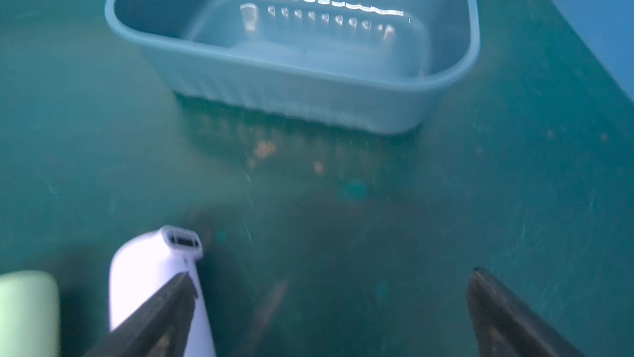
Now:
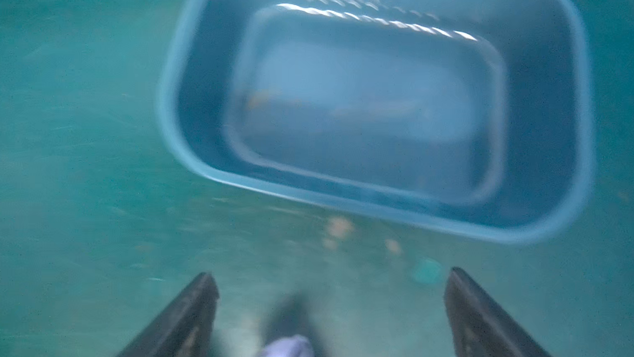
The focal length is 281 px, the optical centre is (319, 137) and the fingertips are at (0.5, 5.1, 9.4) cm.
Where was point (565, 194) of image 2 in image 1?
[461, 59]
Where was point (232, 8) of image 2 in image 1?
out of view
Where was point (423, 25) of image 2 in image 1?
[360, 5]
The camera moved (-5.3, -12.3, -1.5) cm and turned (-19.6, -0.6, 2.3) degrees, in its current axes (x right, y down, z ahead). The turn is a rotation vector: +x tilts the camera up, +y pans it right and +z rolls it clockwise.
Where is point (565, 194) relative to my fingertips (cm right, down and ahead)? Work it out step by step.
Match in image 1: (461, 59)
Lens distortion: small
Corrected for the turn = (461, 59) rotated by (19.6, 0.6, -2.3) degrees = (485, -69)
Shift in y = -69 - 194 = -263 px
Pixels from centre = -69 - 137 = -206 px
Depth = (focal length · move down - pixels from centre · move ahead) / shift = (281 · (-12.3) - (-206) · (-1.5)) / (-263) = (-3456.3 - 309) / (-263) = -3765.3 / (-263) = 14.3 cm
Right of the camera ≈ 12.6 cm
Down from the camera ≈ 2.7 cm
Offset = (right, down, depth) - fingertips = (12.6, 2.7, 14.3) - (0.5, 5.1, 9.4) = (12.1, -2.4, 4.9) cm
If I closed now, would that point be between the fingertips? no
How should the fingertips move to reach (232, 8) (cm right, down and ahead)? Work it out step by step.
Match in image 1: out of view, so can't triangulate
Depth by eye ≈ 21.9 cm
Right of the camera ≈ -6.8 cm
Down from the camera ≈ -9.4 cm
Offset = (right, down, depth) - fingertips = (-6.8, -9.4, 21.9) - (0.5, 5.1, 9.4) = (-7.3, -14.5, 12.5) cm
If I closed now, would that point be between the fingertips? no
